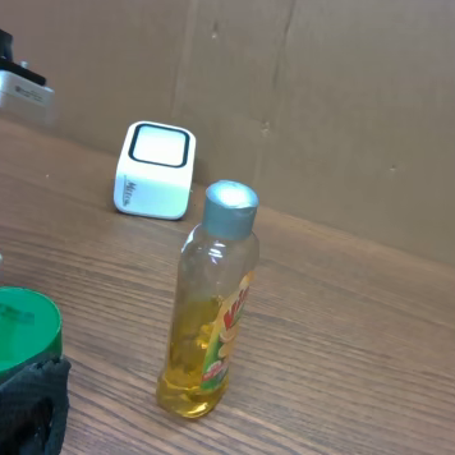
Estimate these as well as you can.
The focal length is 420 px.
gripper opening for the yellow bottle:
0.041 metres
